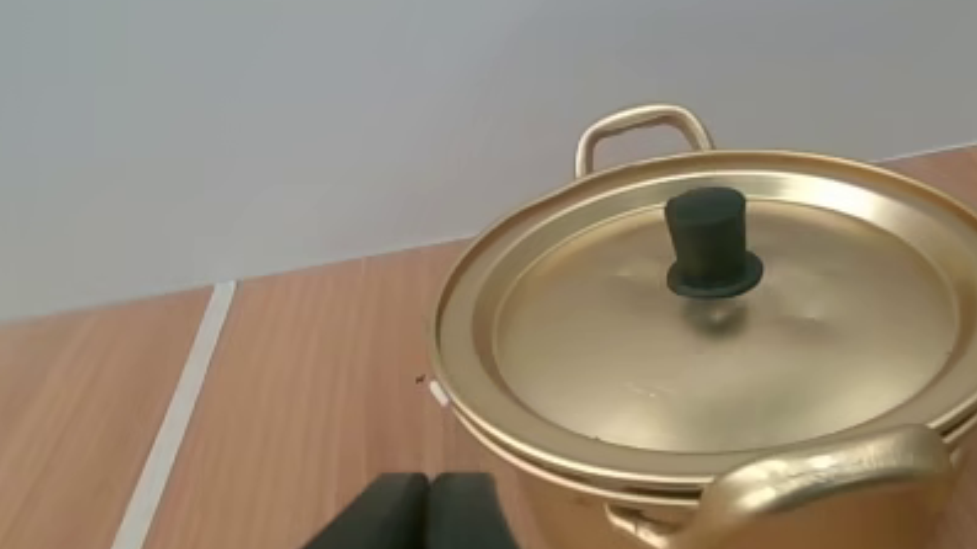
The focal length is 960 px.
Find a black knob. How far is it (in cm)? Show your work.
Position in the image: (712, 269)
Endpoints: (711, 187), (715, 296)
Apparent span = √((715 − 711)² + (296 − 187)²) = 109 px
Actual span ≈ 3.1 cm
Depth = focal length × actual span / apparent span = 960 × 3.1 / 109 = 27.3 cm
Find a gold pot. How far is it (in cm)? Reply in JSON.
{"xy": [734, 360], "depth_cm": 24.9}
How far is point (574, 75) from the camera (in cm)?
45.4
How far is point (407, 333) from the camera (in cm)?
42.7
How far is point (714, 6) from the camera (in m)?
0.442
